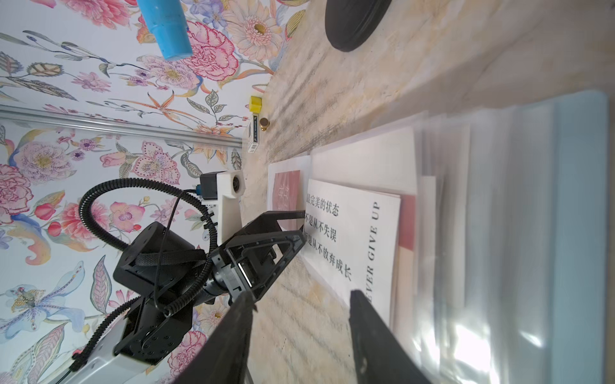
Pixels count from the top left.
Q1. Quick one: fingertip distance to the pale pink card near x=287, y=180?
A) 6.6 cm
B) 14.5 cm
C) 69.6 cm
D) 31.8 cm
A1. D

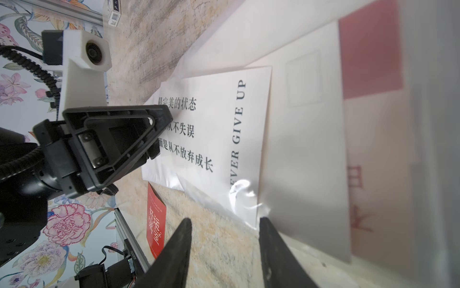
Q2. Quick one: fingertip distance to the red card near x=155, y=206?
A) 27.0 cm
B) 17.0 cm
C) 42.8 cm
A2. A

